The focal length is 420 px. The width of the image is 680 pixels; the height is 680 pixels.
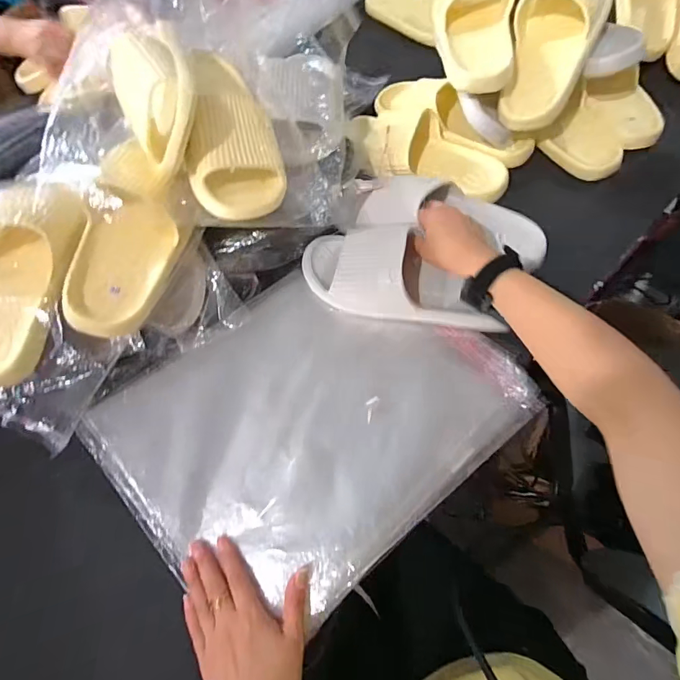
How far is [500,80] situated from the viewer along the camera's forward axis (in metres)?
0.55

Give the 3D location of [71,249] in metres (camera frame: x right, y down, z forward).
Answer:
(-0.282, -0.095, 0.442)

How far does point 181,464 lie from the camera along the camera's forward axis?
453mm

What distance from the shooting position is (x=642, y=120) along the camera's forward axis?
609mm

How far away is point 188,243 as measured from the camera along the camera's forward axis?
18.54 inches

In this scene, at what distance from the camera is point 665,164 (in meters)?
0.61

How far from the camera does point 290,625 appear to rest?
37.8 centimetres

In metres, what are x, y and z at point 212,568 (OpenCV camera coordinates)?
(-0.123, 0.221, 0.407)

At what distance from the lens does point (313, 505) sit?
1.410 feet

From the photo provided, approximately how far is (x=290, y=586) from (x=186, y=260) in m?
0.35

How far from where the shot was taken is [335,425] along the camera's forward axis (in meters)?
0.47

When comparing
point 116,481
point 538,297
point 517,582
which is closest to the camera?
point 538,297

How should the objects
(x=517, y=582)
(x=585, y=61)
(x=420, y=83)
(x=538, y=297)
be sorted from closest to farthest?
(x=538, y=297) → (x=585, y=61) → (x=420, y=83) → (x=517, y=582)

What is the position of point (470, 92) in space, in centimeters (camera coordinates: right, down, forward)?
(17.6, -33.3, 56.8)

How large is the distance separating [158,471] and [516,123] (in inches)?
24.57

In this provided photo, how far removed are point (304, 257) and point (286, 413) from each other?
20.4 cm

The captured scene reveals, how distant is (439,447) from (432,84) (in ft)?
1.82

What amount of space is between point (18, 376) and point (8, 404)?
44 mm

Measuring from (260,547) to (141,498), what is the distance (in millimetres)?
132

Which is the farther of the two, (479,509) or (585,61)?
(479,509)

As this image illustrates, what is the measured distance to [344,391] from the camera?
48.0 cm

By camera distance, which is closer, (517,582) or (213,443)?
(213,443)
